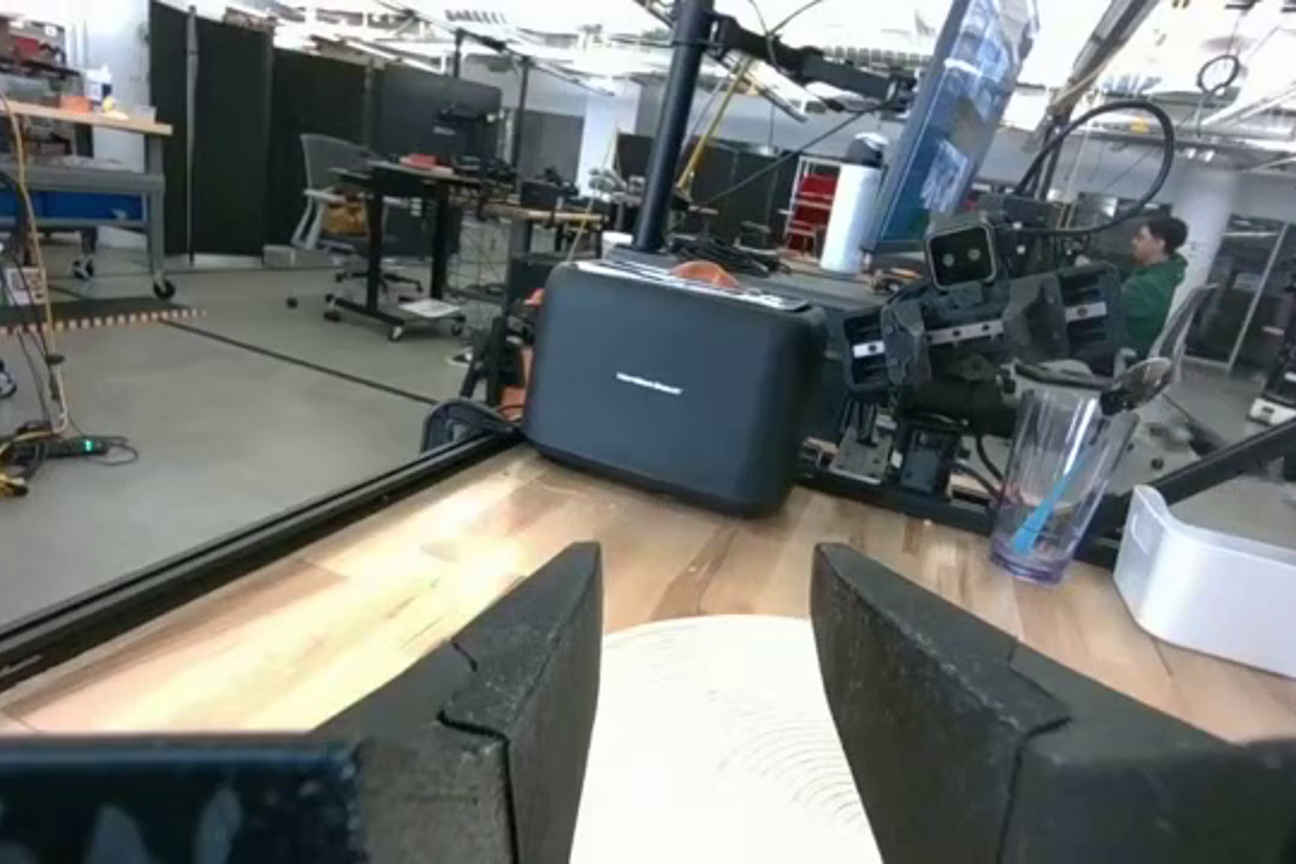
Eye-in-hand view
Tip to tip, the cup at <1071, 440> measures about 15.8 cm.
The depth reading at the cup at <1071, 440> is 59.2 cm.
